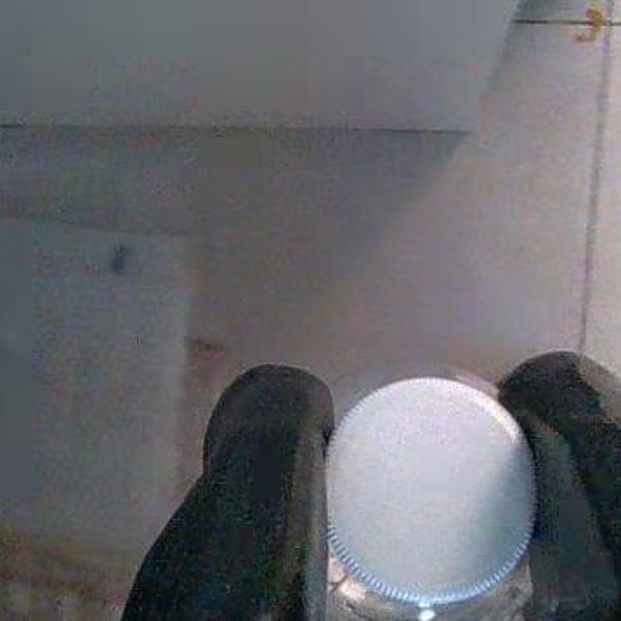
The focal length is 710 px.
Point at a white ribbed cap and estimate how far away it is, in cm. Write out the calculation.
Position in the image: (427, 465)
Endpoints: (424, 378), (436, 603)
Size in the image = √((436 − 424)² + (603 − 378)²) = 225 px
Actual size ≈ 2.8 cm
Depth = focal length × actual size / size in the image = 710 × 2.8 / 225 = 8.8 cm
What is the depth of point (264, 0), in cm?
31.5
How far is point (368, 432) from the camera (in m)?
0.087
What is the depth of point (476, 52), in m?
0.385
